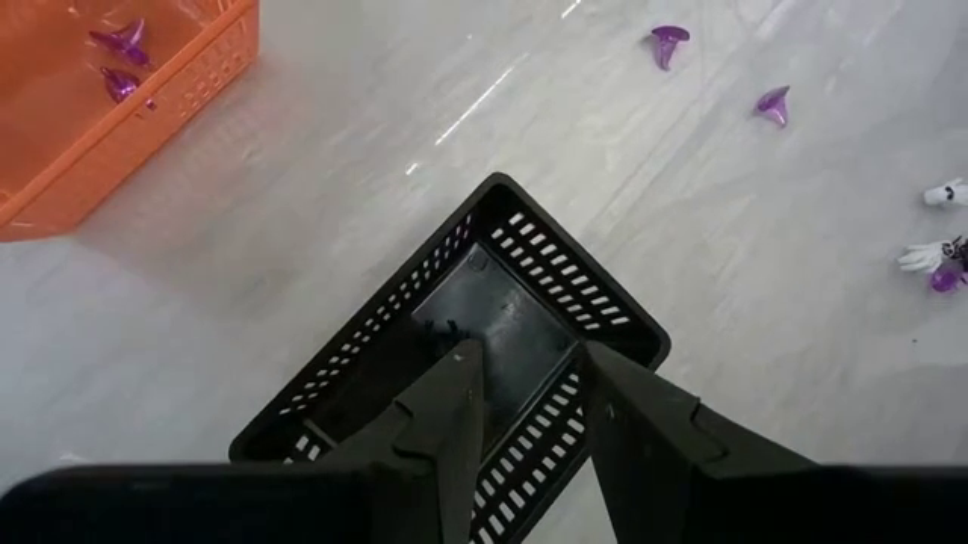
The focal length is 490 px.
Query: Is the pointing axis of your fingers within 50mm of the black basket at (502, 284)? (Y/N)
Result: Y
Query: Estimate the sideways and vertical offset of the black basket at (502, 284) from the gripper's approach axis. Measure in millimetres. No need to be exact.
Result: 3mm to the left; 36mm down
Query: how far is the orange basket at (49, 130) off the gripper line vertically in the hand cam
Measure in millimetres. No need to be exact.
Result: 43mm up
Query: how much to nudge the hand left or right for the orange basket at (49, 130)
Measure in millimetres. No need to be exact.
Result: 208mm to the left
